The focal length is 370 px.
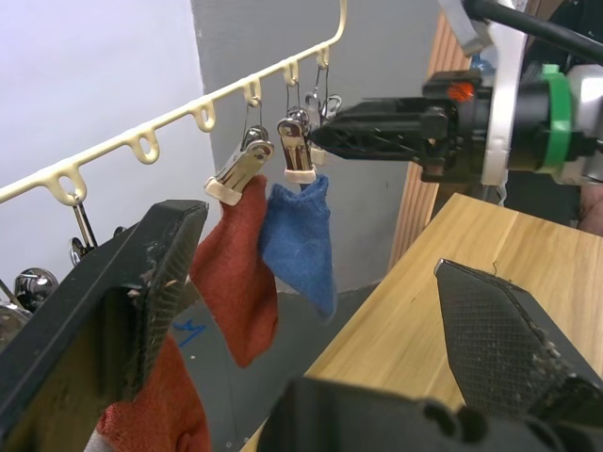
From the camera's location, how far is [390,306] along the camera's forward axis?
41.5 centimetres

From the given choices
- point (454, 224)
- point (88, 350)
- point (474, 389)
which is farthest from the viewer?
point (454, 224)

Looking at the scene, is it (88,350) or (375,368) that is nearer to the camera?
(88,350)

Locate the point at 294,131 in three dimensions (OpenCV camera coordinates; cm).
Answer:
(-0.4, -5.3, 21.1)

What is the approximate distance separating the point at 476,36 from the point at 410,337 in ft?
0.955

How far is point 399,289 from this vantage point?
0.433m

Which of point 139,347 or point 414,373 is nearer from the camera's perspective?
point 139,347

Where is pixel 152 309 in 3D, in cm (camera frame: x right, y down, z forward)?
(-2.7, 1.5, 6.6)

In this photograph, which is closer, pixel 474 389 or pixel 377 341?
pixel 474 389

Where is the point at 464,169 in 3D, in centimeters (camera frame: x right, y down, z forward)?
(8.5, -2.9, 19.3)

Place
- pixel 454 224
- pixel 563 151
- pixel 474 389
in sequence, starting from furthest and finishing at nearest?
pixel 454 224 → pixel 563 151 → pixel 474 389

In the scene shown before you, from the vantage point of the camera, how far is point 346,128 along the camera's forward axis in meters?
0.200

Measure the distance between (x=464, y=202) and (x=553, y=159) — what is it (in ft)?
1.213

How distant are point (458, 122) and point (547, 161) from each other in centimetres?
4.7

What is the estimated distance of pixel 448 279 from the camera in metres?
0.103

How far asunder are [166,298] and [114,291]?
0.012 metres

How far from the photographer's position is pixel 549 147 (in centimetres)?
17.6

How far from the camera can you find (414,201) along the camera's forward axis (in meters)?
0.585

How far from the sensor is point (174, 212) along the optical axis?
0.270 ft

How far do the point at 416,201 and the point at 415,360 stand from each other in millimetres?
281

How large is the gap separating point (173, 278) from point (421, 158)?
15.4 cm

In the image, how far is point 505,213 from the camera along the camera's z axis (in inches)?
19.47

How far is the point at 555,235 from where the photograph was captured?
43.7 cm
